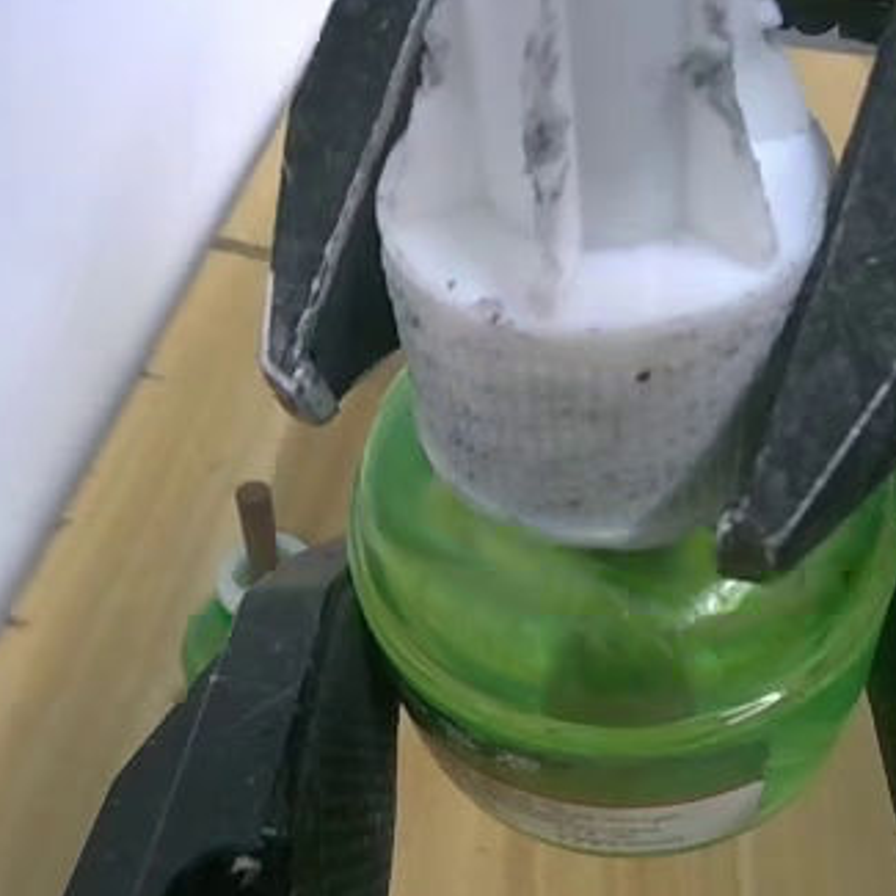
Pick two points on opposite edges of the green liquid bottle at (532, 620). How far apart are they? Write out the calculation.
True size ≈ 3.6 cm
Edges: (353, 583), (860, 690)
Size in the image = √((860 − 353)² + (690 − 583)²) = 518 px
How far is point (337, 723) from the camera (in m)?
0.071
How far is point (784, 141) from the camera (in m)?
0.055
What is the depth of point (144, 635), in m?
0.321
